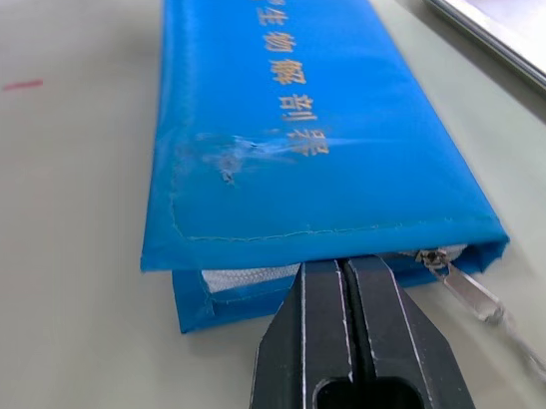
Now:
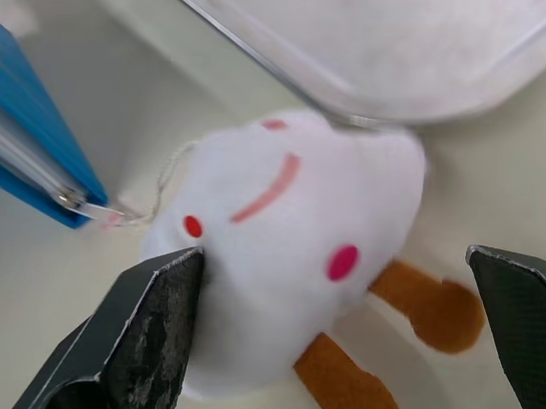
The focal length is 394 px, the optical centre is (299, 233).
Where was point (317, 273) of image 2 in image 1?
out of view
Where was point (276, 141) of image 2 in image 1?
out of view
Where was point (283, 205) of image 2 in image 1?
out of view
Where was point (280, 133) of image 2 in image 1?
out of view
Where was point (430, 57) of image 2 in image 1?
out of view
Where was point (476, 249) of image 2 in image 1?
on the gripper
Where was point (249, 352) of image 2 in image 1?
out of view
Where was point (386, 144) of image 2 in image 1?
out of view
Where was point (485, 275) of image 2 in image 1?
on the gripper
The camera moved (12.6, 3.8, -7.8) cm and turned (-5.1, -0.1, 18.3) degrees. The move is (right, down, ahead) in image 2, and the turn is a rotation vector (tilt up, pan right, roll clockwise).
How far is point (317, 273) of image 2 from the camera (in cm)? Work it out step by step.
Match in image 1: out of view, so can't triangulate
Depth by eye ≈ 8.9 cm
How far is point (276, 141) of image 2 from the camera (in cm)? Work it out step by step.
Match in image 1: out of view, so can't triangulate
Depth by eye ≈ 9.8 cm
